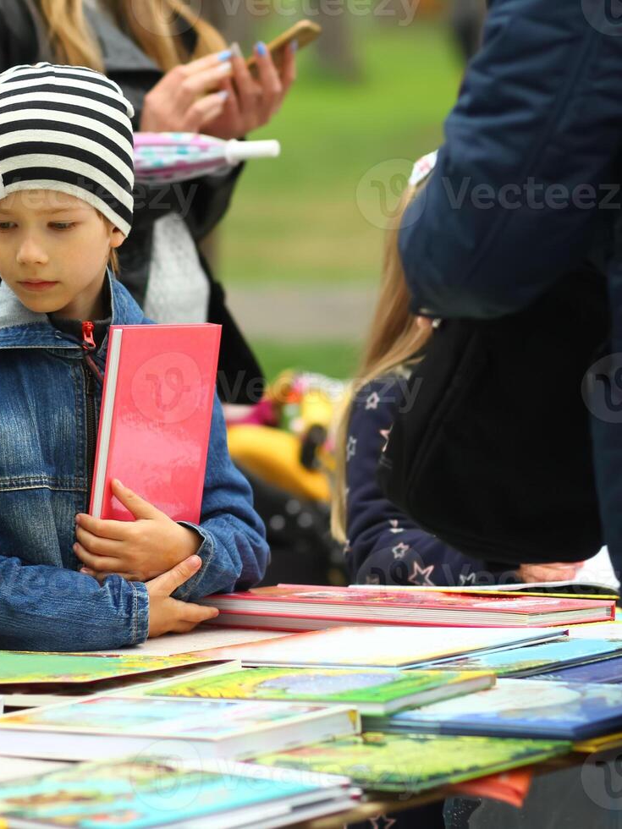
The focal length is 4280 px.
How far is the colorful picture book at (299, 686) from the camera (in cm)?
438.9
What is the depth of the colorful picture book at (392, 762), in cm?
421.5
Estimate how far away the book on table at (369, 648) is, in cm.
462.8
